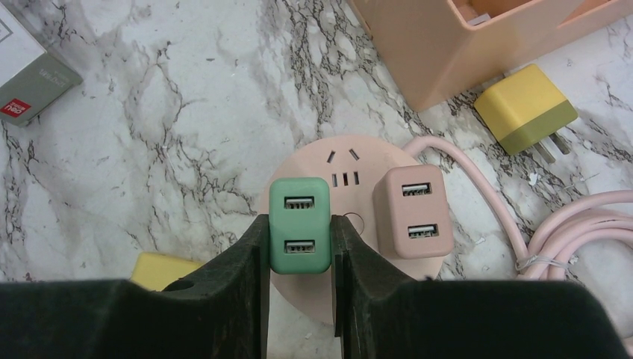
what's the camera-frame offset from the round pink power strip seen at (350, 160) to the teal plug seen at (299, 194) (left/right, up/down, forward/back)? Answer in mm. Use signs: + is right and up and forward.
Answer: (-26, -18, -50)
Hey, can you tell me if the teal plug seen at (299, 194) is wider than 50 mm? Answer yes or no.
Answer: no
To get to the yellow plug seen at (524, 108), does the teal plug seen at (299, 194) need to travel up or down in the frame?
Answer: up
